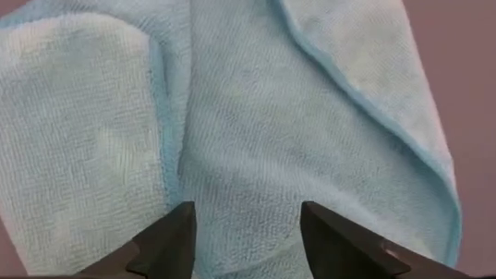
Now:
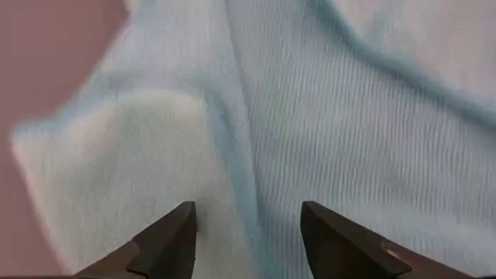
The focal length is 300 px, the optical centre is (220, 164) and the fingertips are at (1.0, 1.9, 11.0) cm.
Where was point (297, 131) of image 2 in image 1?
[232, 91]
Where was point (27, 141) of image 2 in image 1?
out of view
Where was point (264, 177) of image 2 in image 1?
[196, 124]
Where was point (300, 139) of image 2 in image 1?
[233, 98]
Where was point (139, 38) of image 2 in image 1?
out of view
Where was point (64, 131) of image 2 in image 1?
[1, 34]
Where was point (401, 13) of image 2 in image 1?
[328, 25]
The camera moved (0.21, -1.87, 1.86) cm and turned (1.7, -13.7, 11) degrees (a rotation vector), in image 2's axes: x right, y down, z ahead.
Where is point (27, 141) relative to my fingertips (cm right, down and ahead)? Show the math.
In image 1: out of view, so can't triangulate
Depth: about 13.1 cm
Right of the camera = (x - centre x) * depth / focal length = (27 - 220) * 13.1 / 300 = -8.4 cm
Down from the camera = (y - centre y) * depth / focal length = (141 - 164) * 13.1 / 300 = -1.0 cm
From the fingertips = (right, down, depth) - fingertips = (-8.4, -1.0, 13.1) - (1.0, 1.9, 11.0) = (-9.4, -2.9, 2.1) cm
If I closed now, would that point be between the fingertips? no
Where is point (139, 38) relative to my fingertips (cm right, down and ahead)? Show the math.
In image 1: out of view, so can't triangulate
Depth: about 13.5 cm
Right of the camera = (x - centre x) * depth / focal length = (139 - 220) * 13.5 / 300 = -3.6 cm
Down from the camera = (y - centre y) * depth / focal length = (38 - 164) * 13.5 / 300 = -5.7 cm
From the fingertips = (right, down, depth) - fingertips = (-3.6, -5.7, 13.5) - (1.0, 1.9, 11.0) = (-4.6, -7.6, 2.5) cm
If I closed now, would that point be between the fingertips? no
